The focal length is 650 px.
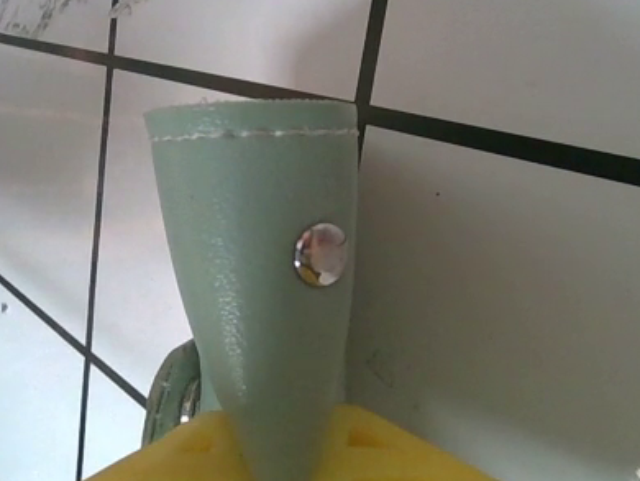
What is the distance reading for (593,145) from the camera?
0.10 metres

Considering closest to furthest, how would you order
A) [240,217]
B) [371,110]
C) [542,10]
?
[240,217], [542,10], [371,110]

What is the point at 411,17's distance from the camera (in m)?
0.12

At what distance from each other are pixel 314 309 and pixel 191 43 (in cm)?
11.9

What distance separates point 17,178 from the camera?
0.25 meters

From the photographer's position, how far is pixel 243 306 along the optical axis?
0.222ft

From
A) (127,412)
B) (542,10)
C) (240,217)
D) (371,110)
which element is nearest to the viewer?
(240,217)

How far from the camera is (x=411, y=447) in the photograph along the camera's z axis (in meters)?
0.08

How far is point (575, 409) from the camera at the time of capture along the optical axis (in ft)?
0.36

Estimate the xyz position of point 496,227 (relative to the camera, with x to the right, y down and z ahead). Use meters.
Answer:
(0.030, -0.002, 0.115)

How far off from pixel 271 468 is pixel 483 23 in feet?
0.27

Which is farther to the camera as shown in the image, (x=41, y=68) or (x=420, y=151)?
(x=41, y=68)

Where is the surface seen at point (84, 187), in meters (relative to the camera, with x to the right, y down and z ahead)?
(-0.079, -0.018, 0.212)

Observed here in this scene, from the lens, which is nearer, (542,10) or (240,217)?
(240,217)

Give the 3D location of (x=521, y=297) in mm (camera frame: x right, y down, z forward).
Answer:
(34, 10, 114)

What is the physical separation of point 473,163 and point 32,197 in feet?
0.61

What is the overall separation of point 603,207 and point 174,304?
0.12 metres

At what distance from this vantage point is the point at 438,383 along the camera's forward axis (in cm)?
12.6

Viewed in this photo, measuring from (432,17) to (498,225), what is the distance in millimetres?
40

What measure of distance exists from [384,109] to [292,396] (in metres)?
0.07

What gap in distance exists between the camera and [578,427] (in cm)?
10.9

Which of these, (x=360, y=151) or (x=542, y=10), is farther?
(x=360, y=151)

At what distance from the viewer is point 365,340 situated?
0.451ft
